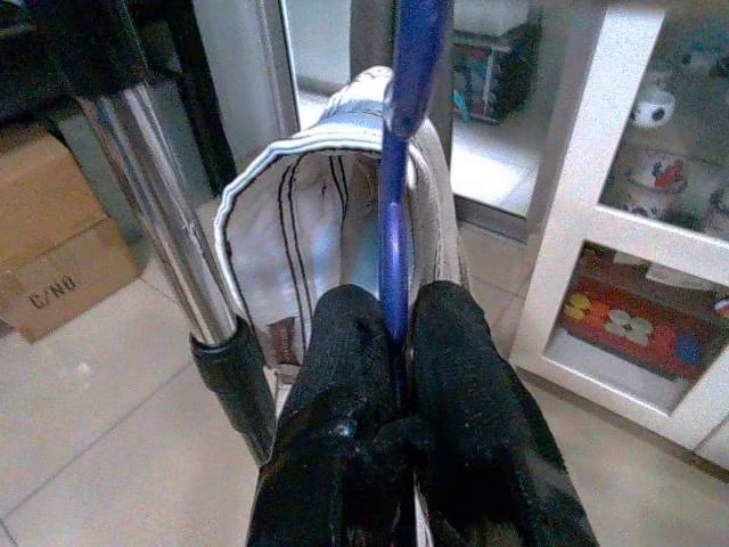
Along the camera's viewing axis, the spot at pixel (631,121) is 0.57 metres out.
Of the two, the spot at pixel (433,318) and the spot at pixel (76,235), the one nearest the camera is the spot at pixel (433,318).
Between the spot at pixel (76,235) and the spot at pixel (433,318), the distance is 1.25 metres.
From the lens, the spot at pixel (359,19) is about 0.90 metres away.
From the spot at pixel (25,353) to the spot at pixel (359,19) it is 1.10 metres.
The scene depth at the spot at pixel (25,353) is 1.12 metres.
The spot at pixel (71,260) appears at a camera distance of 1.12 metres.
